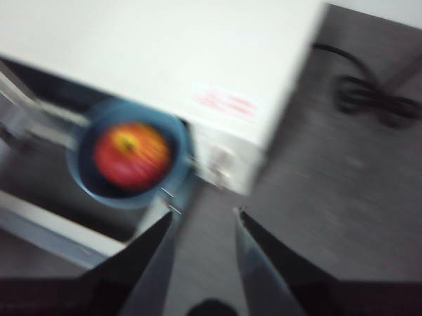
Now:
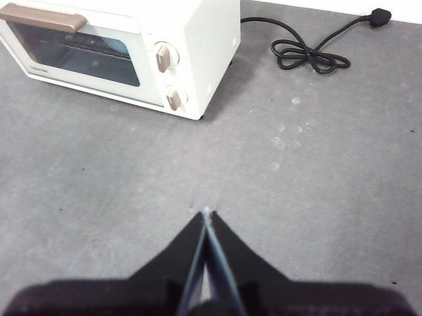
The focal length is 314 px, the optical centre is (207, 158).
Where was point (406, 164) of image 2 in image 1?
out of view
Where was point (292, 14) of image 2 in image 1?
[355, 25]
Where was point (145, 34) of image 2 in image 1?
[202, 135]
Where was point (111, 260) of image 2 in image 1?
out of view
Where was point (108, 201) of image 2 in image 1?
hidden
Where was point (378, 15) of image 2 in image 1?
out of view
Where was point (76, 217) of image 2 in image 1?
hidden
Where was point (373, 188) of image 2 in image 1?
out of view
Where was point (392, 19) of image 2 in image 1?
out of view
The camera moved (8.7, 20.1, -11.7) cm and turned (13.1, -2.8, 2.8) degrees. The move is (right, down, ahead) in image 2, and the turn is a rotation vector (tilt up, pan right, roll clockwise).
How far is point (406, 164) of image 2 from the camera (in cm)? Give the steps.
In image 1: out of view, so can't triangulate
Depth by eye ~ 46.8 cm
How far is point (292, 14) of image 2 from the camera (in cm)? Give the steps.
In image 1: (355, 25)
Lens distortion: small
Without the rotation = (355, 25) rotated by (-13.1, 2.8, -2.8) degrees = (358, 94)
Disparity in y = 94 - 14 = 80 px
Pixels from centre = 94 - 158 = -64 px
Depth = (focal length * move down - pixels from centre * move ahead) / disparity = (314 * 20.1 - (-64) * (-11.7)) / 80 = (6311.4 - 748.8) / 80 = 5562.6 / 80 = 69.5 cm
